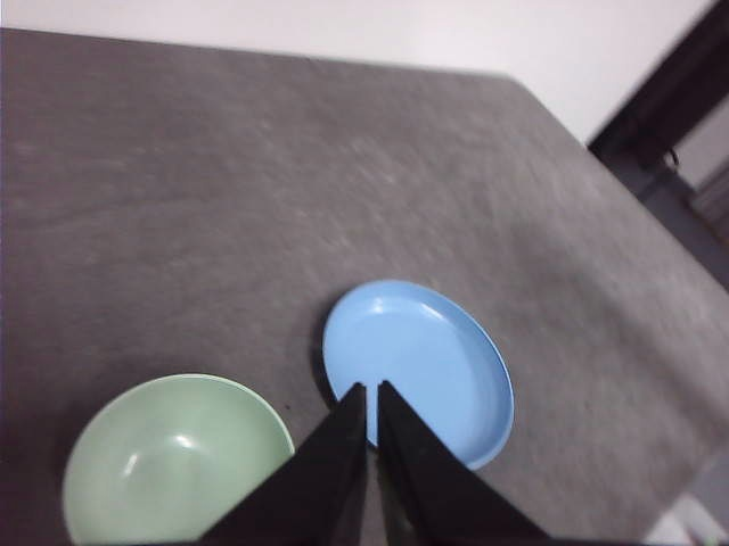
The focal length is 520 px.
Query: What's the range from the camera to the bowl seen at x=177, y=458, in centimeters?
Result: 37.4 centimeters
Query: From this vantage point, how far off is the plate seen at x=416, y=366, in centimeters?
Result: 51.4 centimeters
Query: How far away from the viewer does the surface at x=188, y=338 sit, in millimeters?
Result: 438 millimeters
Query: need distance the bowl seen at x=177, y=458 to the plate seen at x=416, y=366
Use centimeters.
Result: 23.4 centimeters
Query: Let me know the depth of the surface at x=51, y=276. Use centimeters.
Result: 42.3 centimeters
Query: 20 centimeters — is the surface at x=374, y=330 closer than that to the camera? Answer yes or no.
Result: no
